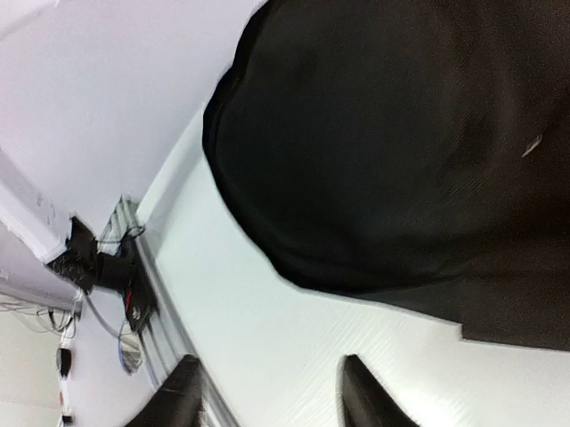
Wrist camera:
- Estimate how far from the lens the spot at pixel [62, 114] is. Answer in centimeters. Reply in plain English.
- The depth of the spot at pixel [62, 114] is 43.4 cm.
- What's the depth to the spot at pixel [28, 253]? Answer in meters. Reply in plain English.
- The spot at pixel [28, 253] sits 0.502 m from the camera.
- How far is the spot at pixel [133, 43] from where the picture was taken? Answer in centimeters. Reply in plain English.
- The spot at pixel [133, 43] sits 44.7 cm from the camera.
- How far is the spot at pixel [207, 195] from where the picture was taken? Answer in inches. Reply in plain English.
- The camera is separated from the spot at pixel [207, 195] by 16.8 in.
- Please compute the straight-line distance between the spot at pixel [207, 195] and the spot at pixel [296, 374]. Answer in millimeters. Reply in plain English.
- A string stretched from the spot at pixel [207, 195] to the spot at pixel [296, 374] would measure 273 mm.
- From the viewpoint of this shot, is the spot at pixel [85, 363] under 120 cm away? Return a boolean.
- True
